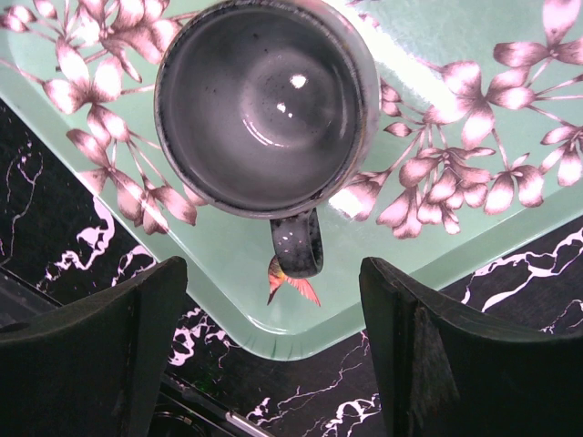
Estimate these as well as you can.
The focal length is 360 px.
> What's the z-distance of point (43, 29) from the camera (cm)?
21.4
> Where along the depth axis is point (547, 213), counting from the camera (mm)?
210
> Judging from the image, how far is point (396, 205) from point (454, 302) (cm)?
14.0
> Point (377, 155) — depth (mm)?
216
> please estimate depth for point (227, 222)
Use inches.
9.7
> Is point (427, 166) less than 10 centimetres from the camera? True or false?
false
